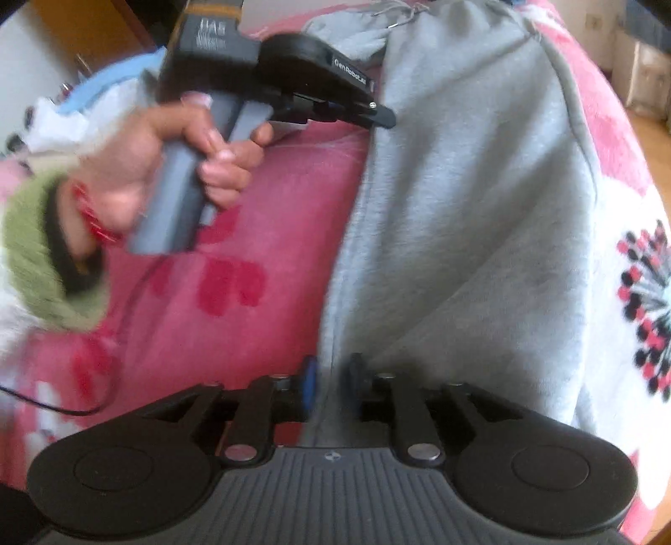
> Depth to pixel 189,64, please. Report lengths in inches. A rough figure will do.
~5 in.
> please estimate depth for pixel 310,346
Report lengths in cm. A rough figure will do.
~20 cm.
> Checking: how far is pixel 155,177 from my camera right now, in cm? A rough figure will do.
~16 cm.
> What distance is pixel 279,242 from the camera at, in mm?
~247 mm.
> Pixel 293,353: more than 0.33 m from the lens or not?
No.
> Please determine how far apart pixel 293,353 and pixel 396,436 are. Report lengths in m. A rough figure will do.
~0.14 m.
